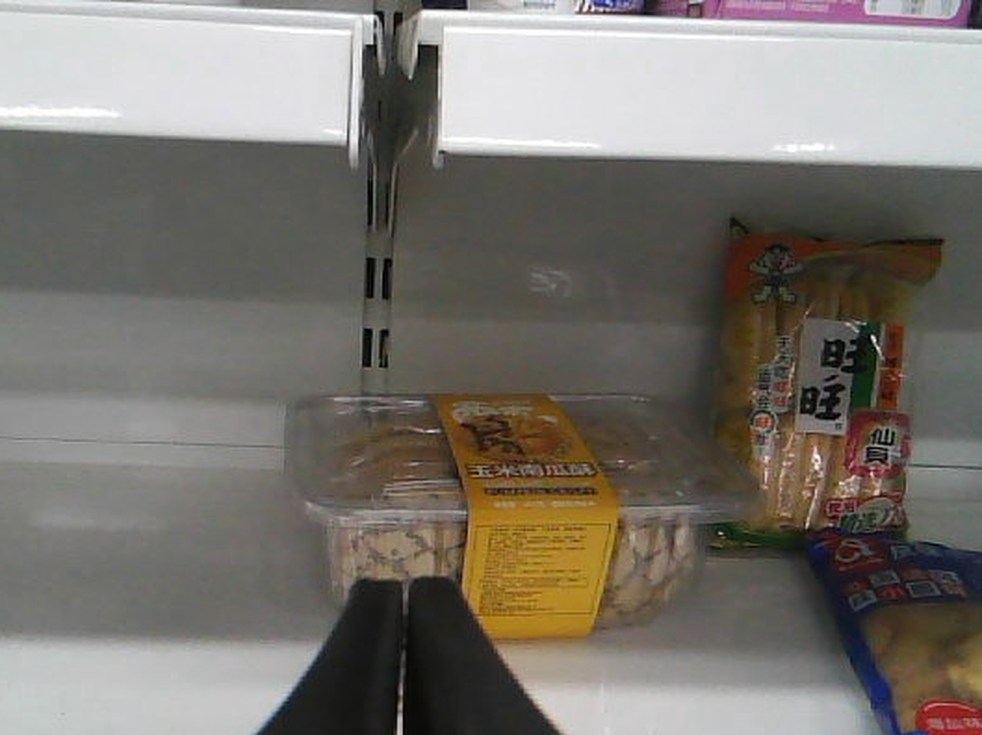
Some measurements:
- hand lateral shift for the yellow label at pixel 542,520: 7 centimeters right
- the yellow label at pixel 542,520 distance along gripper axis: 28 centimeters
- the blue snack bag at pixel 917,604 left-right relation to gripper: right
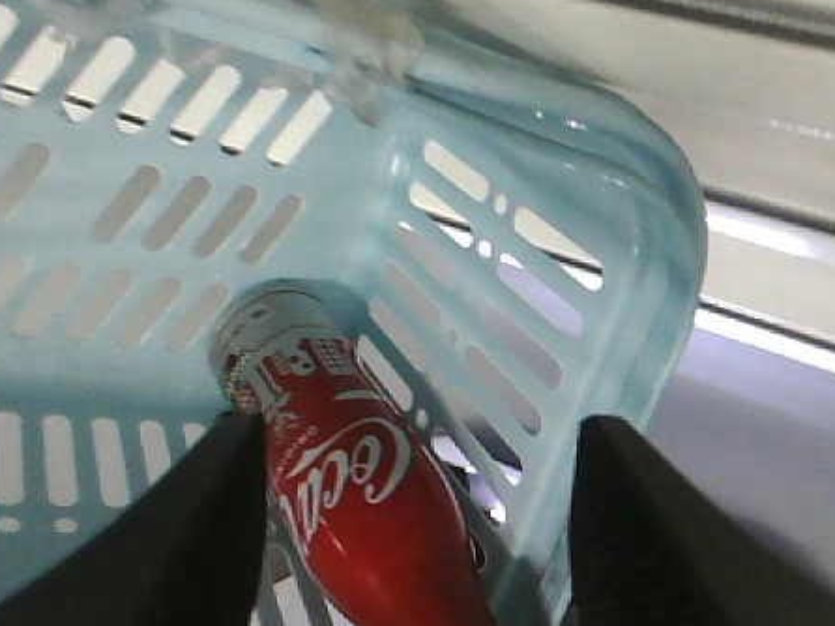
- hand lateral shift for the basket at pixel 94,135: 10 centimeters left
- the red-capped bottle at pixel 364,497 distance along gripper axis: 12 centimeters
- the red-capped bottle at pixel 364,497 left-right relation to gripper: left
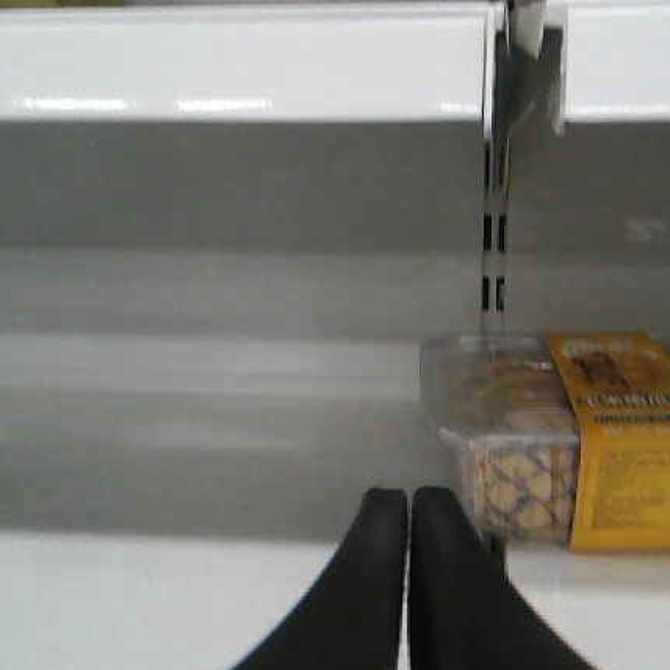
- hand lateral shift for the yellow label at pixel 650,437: 13 centimeters right
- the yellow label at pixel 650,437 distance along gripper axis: 27 centimeters
